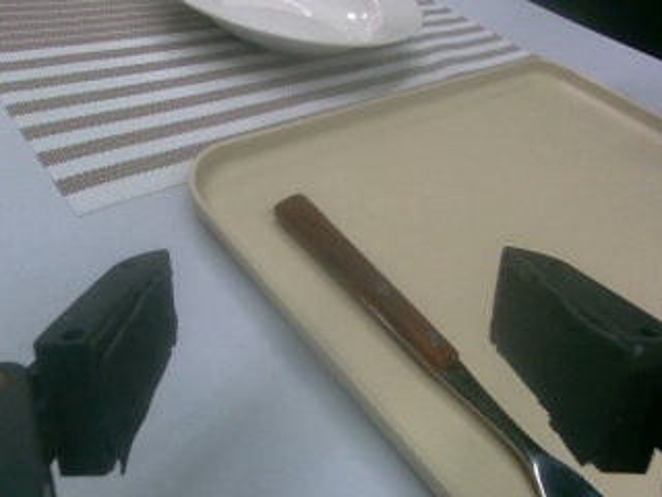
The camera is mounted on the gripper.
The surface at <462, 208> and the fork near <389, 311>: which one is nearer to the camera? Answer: the fork near <389, 311>
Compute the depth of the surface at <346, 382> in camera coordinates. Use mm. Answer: approx. 157 mm
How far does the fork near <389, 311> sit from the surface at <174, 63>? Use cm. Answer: approx. 22.2 cm
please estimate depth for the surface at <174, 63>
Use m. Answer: approx. 0.288 m
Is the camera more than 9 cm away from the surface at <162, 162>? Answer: yes
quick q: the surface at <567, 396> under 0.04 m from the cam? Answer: no
